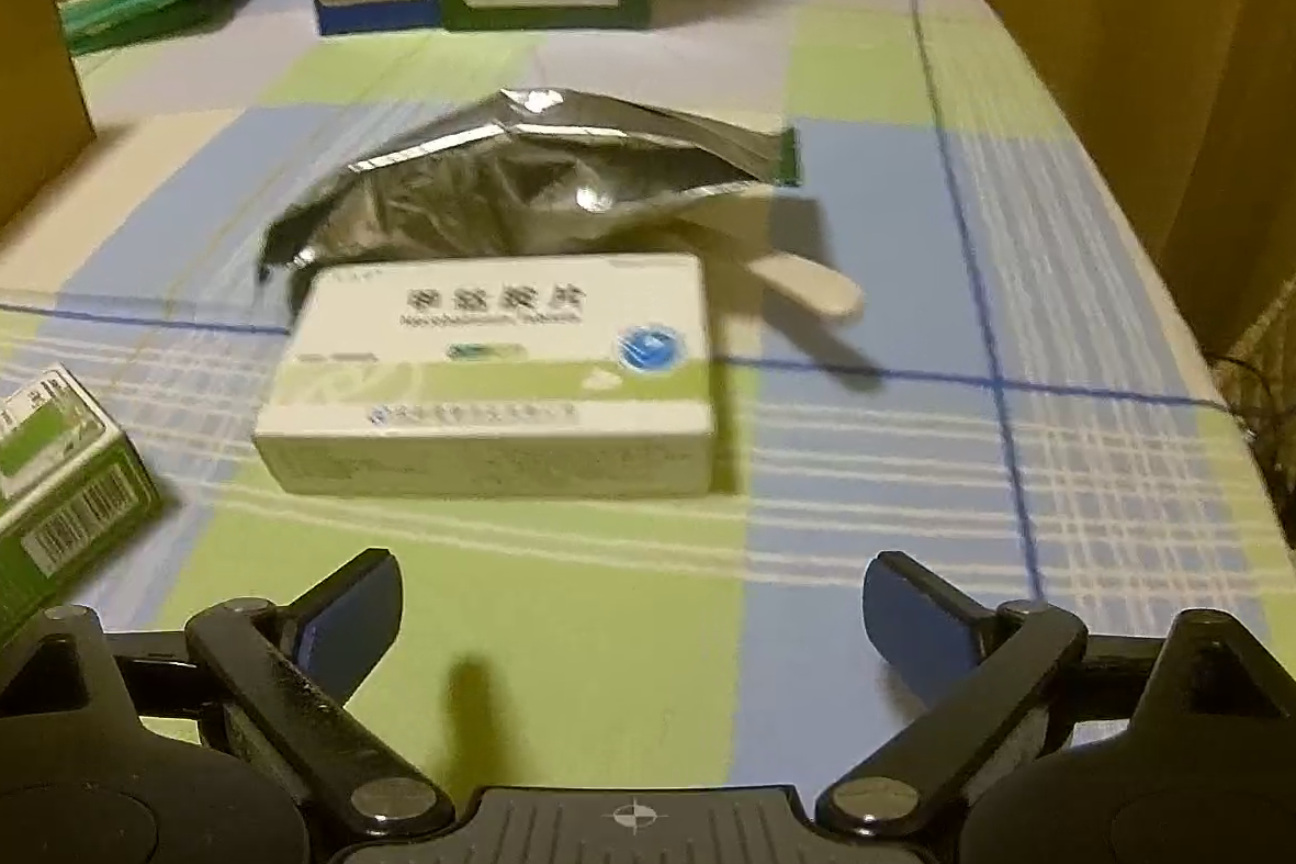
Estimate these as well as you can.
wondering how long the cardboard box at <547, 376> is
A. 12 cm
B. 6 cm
A
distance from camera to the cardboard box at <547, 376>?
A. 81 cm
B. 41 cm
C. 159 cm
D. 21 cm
D
